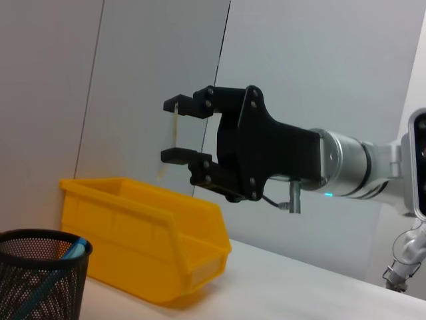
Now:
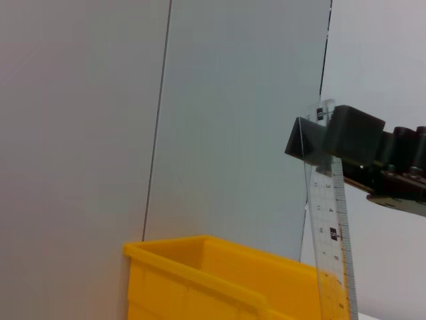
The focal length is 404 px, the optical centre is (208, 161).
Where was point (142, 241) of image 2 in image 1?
[74, 179]
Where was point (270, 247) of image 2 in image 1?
[170, 190]
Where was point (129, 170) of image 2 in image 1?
[67, 121]
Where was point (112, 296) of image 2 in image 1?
[49, 219]
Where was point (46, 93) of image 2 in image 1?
[9, 55]
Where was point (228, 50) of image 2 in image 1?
[148, 26]
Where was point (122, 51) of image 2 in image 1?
[67, 23]
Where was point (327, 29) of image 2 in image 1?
[228, 12]
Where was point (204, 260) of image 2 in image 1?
[120, 196]
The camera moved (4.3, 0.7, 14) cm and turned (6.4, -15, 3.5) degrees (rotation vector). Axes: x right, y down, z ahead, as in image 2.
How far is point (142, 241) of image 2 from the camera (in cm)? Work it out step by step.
Same point in image 1: (74, 179)
Lens distortion: small
Corrected for the turn = (74, 179) rotated by (-6.4, 15, -3.5) degrees = (186, 228)
Parallax in x = 186 - 142 = 44 px
Pixels from centre = 186 - 208 = -22 px
Depth = (focal length * move right - pixels from centre * move ahead) / parallax = (404 * 4.3 - (-22) * 14) / 44 = (1737.2 - (-308)) / 44 = 2045.2 / 44 = 46.5 cm
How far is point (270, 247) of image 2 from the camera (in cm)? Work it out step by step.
Same point in image 1: (170, 190)
Lens distortion: small
Corrected for the turn = (170, 190) rotated by (-6.4, 15, -3.5) degrees = (280, 236)
Parallax in y = 236 - 247 = -11 px
Pixels from centre = 236 - 161 = 75 px
Depth = (focal length * move down - pixels from centre * move ahead) / parallax = (404 * 0.7 - 75 * 14) / (-11) = (282.8 - 1050) / (-11) = -767.2 / (-11) = 69.7 cm
